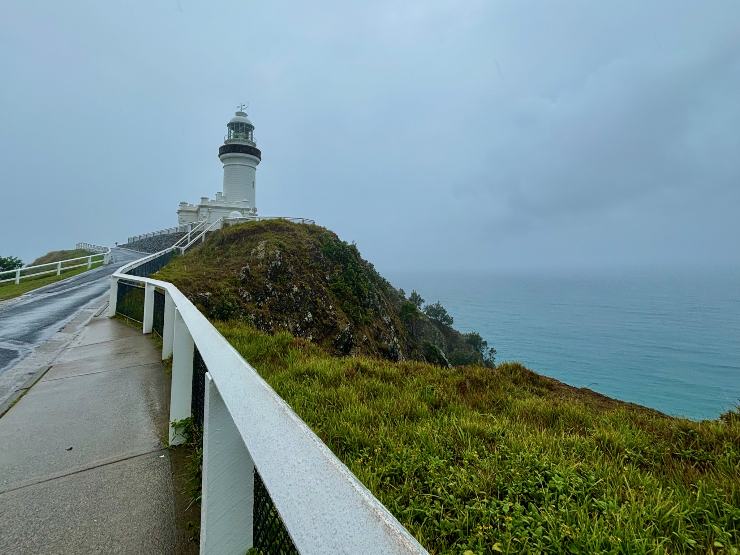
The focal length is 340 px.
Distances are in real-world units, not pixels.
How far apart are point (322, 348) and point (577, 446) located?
4.21 metres

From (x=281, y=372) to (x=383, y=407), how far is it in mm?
1468

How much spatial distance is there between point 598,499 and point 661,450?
1.21 m

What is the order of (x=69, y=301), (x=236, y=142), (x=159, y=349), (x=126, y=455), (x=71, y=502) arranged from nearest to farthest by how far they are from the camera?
(x=71, y=502) < (x=126, y=455) < (x=159, y=349) < (x=69, y=301) < (x=236, y=142)

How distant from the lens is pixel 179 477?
8.00 ft

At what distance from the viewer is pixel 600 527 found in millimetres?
1585

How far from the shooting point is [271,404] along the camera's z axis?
3.72 ft

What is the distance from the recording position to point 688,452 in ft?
8.29

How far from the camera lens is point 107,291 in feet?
47.2

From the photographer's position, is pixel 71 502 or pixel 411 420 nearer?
pixel 71 502

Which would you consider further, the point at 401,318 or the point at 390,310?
the point at 401,318

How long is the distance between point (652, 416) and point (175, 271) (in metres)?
18.9

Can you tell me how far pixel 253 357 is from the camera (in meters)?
4.64

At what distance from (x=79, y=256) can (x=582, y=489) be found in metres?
47.1

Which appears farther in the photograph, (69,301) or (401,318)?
(401,318)

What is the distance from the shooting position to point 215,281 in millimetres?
17141

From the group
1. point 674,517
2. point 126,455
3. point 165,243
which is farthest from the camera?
point 165,243

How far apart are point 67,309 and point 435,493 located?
12.8m

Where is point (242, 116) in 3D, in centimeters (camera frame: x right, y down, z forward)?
(-1657, -2088, 4362)

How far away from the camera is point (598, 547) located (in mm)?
1449

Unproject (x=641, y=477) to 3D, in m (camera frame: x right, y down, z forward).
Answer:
(1.66, 1.23, 2.06)

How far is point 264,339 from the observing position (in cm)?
540

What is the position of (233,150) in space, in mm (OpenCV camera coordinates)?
(-16649, -15505, 40938)
